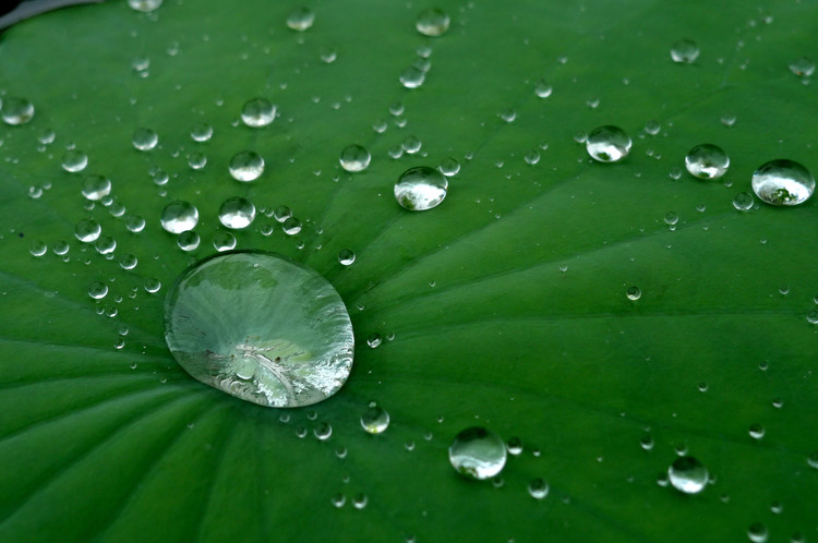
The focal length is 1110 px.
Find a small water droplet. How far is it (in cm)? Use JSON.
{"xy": [478, 453], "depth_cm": 10.4}
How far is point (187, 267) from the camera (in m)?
0.119
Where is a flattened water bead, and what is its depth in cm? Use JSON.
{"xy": [261, 329], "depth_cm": 11.4}
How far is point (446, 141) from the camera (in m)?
0.126
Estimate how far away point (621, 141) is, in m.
0.124
